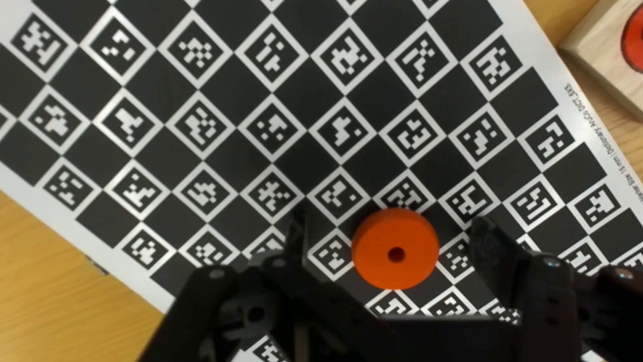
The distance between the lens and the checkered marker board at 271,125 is 14.6 centimetres.
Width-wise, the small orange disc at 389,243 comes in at 3.6 centimetres.
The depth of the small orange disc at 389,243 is 15.1 centimetres.
